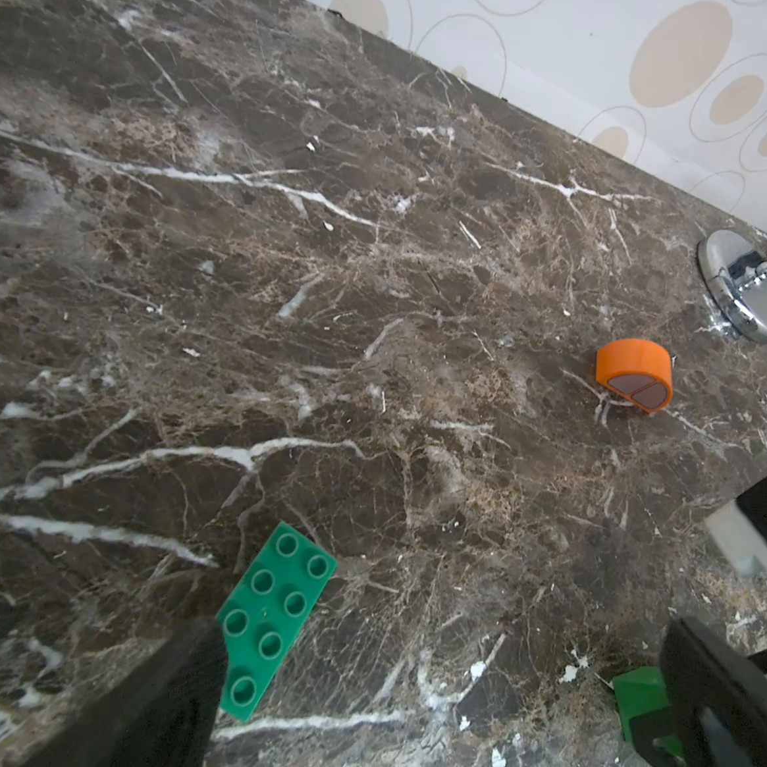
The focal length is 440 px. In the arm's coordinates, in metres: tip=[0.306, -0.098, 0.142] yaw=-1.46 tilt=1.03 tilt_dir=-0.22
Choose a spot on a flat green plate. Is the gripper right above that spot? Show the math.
Flat green plate: at (274, 617)
Where the gripper would land: (302, 642)
Error right in the picture ≈ -0.017 m
Error up in the picture ≈ 0.009 m
Picture right, in the arm's axes = (cos(yaw), sin(yaw)) = (cos(-1.46), sin(-1.46)) = (0.111, -0.994)
Picture up, in the arm's axes = (-sin(yaw), cos(yaw)) = (0.994, 0.111)
Move = error right × picture right + error up × picture up = -0.017 × (0.111, -0.994) + 0.009 × (0.994, 0.111) = (0.007, 0.018) m
Target = tip + move = (0.306, -0.098) + (0.007, 0.018) = (0.313, -0.080) m
Distance to move = √(0.007² + 0.018²) = 0.019 m
Lined up (within 0.02 m)? 0.019 < 0.02, so yes
